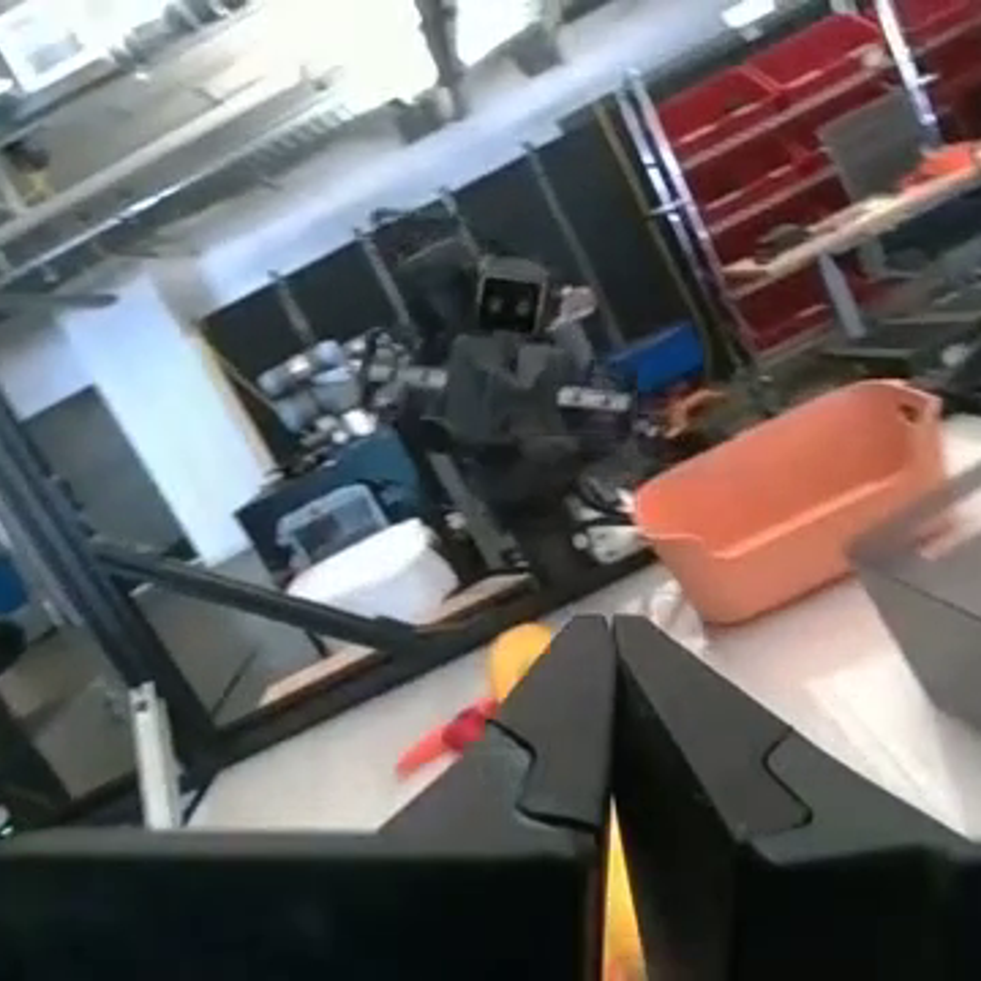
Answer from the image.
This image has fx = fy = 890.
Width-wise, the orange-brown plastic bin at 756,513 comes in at 184 millimetres.
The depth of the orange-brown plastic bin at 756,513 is 681 millimetres.
